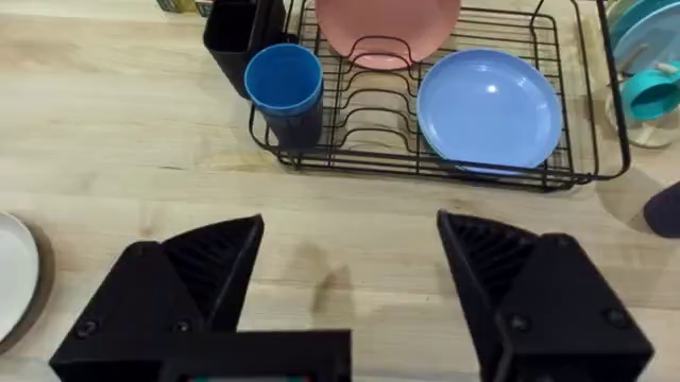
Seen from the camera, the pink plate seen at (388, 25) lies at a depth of 510 millimetres.
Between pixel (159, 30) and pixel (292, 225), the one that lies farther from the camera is pixel (159, 30).
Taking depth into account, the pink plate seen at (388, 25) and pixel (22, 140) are 502 millimetres apart.
